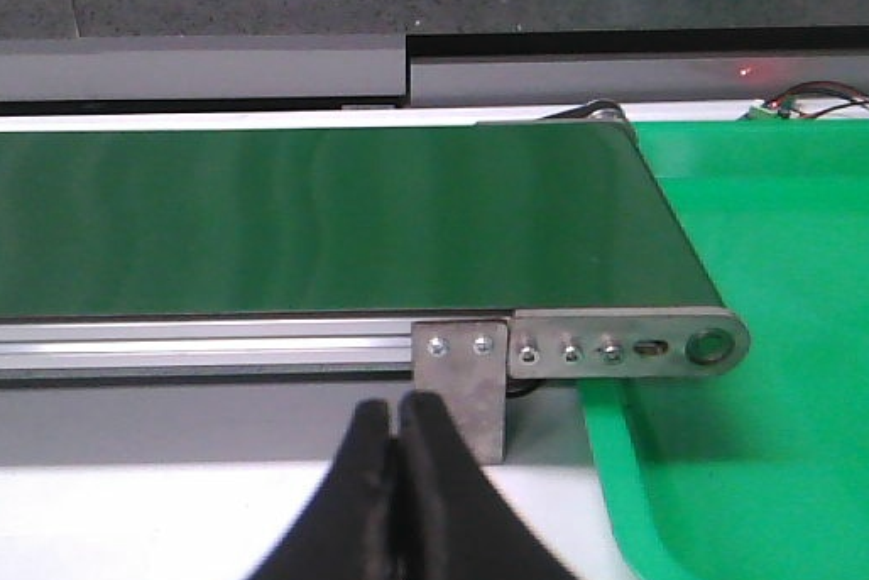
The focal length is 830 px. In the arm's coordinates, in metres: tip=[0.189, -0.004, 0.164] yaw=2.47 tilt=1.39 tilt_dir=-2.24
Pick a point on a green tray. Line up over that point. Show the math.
Green tray: at (771, 489)
Going straight down, the gripper lands: below the image
Gap right in the image ≈ 0.132 m
Gap up in the image ≈ 0.132 m
Image right, in the arm's axes = (cos(yaw), sin(yaw)) = (cos(2.47), sin(2.47)) = (-0.783, 0.622)
Image up, in the arm's axes = (-sin(yaw), cos(yaw)) = (-0.622, -0.783)
Move = gap right · image right + gap up · image up = 0.132 · (-0.783, 0.622) + 0.132 · (-0.622, -0.783) = (-0.185, -0.021) m
New position = tip + move = (0.189, -0.004) + (-0.185, -0.021) = (0.004, -0.025) m
Length of the move = √((-0.185)² + (-0.021)²) = 0.186 m
Lined up already (within 0.02 m)? 0.186 ≥ 0.02, so no
